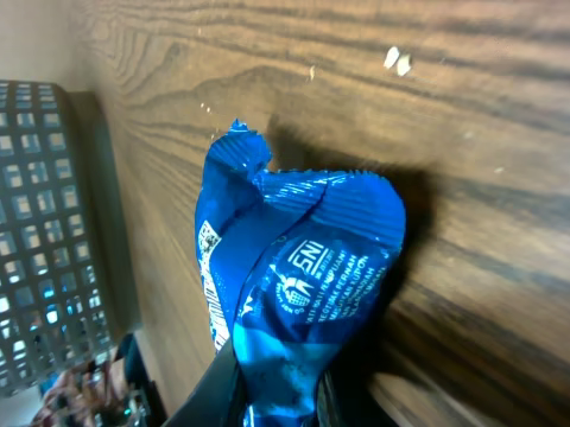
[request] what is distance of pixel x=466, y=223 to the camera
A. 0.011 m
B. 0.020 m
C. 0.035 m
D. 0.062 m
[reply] D
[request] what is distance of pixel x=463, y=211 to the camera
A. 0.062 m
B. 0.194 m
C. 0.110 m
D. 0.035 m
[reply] A
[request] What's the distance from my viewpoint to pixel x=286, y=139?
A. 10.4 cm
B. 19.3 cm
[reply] A
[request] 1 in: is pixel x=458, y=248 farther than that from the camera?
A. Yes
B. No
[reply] A
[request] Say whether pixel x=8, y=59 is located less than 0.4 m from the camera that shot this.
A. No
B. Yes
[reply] A
